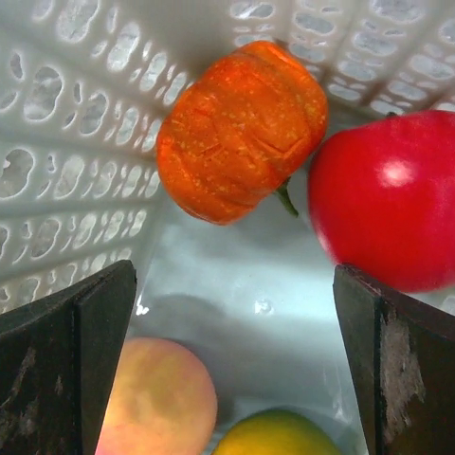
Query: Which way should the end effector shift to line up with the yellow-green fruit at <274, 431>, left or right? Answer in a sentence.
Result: To reach the yellow-green fruit at <274, 431>, the hand has to go right.
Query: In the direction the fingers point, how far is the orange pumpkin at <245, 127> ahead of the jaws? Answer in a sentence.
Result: Moving straight along its axis, the tool tip reaches the level of the orange pumpkin at <245, 127> after 1.2 inches.
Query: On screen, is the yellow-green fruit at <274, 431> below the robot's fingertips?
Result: Yes.
